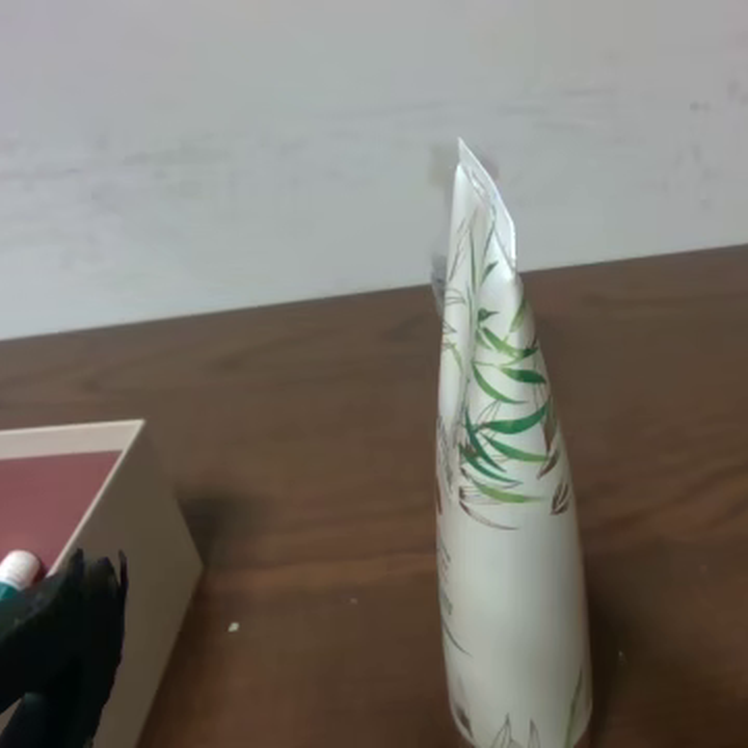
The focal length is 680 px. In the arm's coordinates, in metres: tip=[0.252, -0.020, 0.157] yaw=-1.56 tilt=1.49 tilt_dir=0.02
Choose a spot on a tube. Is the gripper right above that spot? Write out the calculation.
Tube: pixel (508, 518)
Going straight down, the gripper lands: below the picture
Offset right in the picture: about 0.008 m
Offset up in the picture: about 0.067 m
Picture right, in the arm's axes = (cos(yaw), sin(yaw)) = (cos(-1.56), sin(-1.56)) = (0.011, -1.000)
Picture up, in the arm's axes = (-sin(yaw), cos(yaw)) = (1.000, 0.011)
Move = offset right * picture right + offset up * picture up = 0.008 * (0.011, -1.000) + 0.067 * (1.000, 0.011) = (0.067, -0.007) m
Target = tip + move = (0.252, -0.020) + (0.067, -0.007) = (0.319, -0.027) m
Distance to move = sqrt(0.067^2 + (-0.007)^2) = 0.067 m
Lined up (within 0.02 m)? 0.067 >= 0.02, so no
